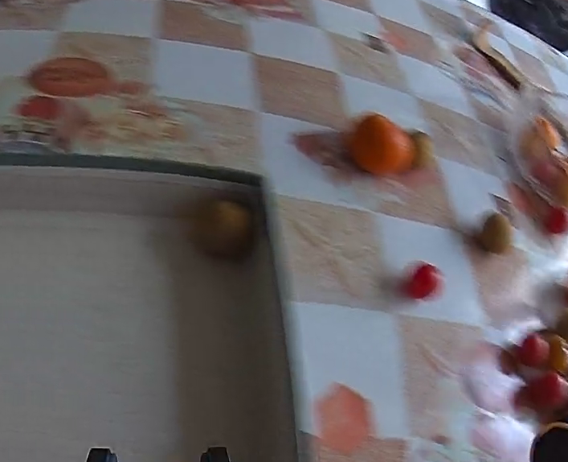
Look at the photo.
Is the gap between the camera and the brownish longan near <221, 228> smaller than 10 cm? no
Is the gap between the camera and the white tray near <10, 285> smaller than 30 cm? yes
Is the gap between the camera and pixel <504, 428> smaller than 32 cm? yes
